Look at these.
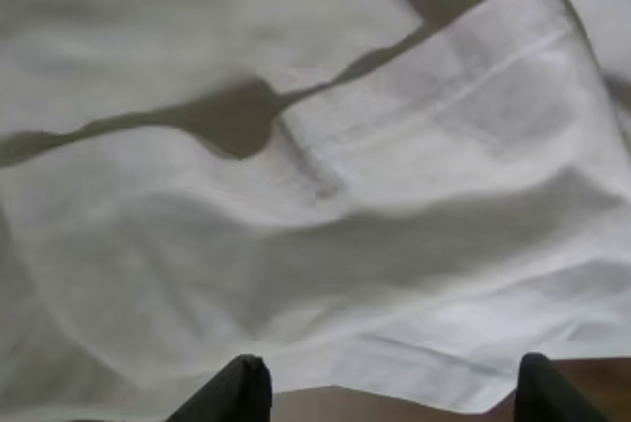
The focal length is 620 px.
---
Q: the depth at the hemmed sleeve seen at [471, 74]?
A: It's about 6.9 inches away.
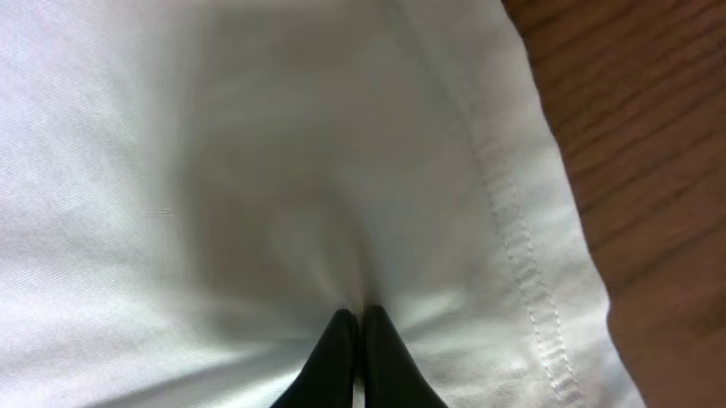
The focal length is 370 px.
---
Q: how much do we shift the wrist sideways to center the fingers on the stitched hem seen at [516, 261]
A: Should be 1.6 inches to the right.
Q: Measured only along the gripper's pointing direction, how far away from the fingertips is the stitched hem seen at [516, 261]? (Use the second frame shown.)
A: 0.3 inches more.
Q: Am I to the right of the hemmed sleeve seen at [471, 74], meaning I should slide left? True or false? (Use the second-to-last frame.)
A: false
